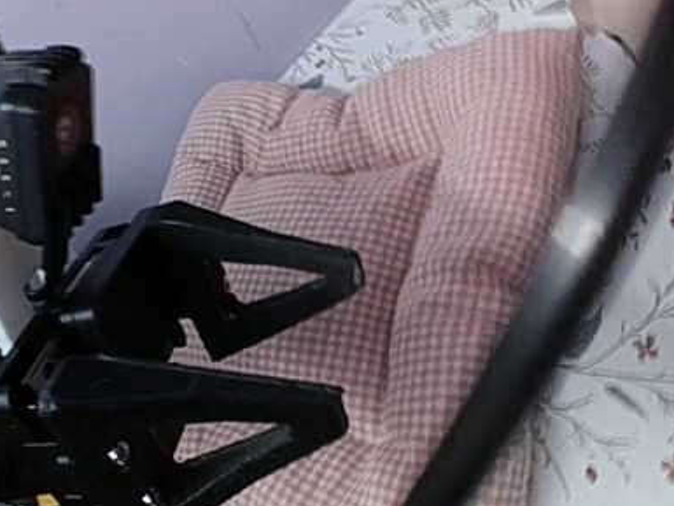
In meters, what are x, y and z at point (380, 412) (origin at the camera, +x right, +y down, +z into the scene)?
(0.024, 0.083, 0.304)

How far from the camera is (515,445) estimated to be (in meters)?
0.249

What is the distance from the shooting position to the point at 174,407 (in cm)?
14.6

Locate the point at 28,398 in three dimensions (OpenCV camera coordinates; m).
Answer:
(-0.091, 0.043, 0.156)

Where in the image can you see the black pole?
[552, 310]

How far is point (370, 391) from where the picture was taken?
1.009 ft

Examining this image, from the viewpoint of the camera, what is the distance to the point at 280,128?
42.5 cm

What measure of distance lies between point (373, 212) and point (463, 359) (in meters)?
0.116

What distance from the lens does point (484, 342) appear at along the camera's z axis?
267 mm

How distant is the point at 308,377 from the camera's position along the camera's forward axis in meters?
0.317

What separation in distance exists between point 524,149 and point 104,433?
0.823ft

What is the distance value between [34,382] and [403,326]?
0.185m

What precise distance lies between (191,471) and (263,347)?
0.546ft

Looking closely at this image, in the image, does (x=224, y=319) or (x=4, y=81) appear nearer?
(x=4, y=81)

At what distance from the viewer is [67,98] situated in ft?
0.493

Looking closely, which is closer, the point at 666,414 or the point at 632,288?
the point at 666,414

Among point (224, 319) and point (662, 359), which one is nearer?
point (224, 319)

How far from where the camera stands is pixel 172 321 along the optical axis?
0.230m
